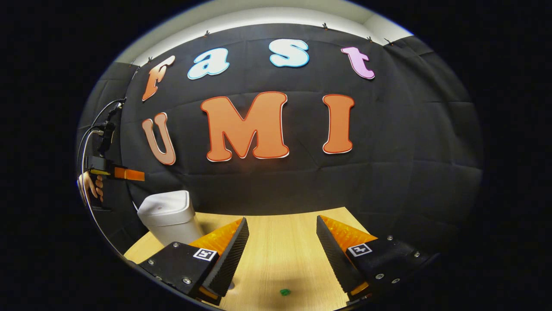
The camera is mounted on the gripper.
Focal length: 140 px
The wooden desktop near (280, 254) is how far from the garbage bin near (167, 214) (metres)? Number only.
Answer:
0.428
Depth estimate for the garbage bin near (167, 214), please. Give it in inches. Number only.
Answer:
10.5
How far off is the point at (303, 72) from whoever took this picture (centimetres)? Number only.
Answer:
49.8
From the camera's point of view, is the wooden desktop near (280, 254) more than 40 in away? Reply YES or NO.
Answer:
NO.
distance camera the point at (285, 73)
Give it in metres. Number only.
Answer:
0.497
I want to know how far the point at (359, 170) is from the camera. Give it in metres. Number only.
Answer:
0.634
